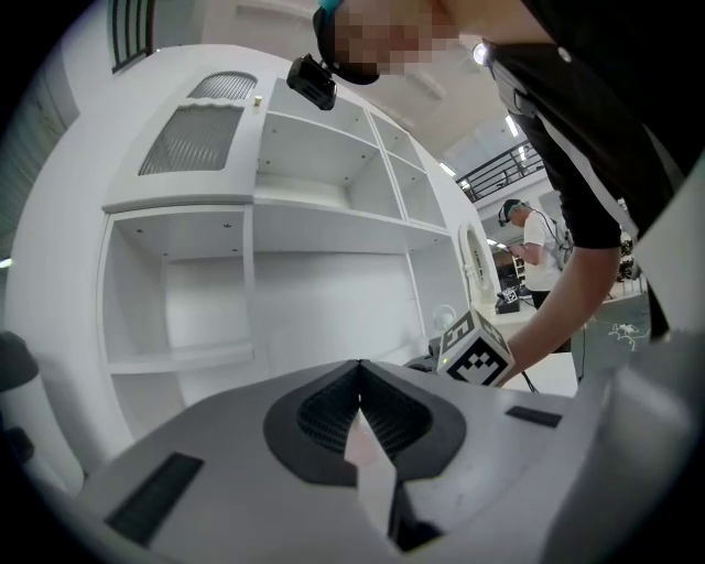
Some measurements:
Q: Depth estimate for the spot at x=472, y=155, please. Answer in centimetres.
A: 321.9 centimetres from the camera.
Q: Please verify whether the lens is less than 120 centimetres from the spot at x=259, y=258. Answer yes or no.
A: yes
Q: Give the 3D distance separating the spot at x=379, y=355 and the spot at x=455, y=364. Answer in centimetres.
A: Close to 52.8 centimetres.
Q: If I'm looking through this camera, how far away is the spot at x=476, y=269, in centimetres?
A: About 145.2 centimetres.
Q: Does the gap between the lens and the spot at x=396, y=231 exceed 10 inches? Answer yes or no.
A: yes
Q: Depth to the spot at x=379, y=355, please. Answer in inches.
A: I'd say 24.8 inches.
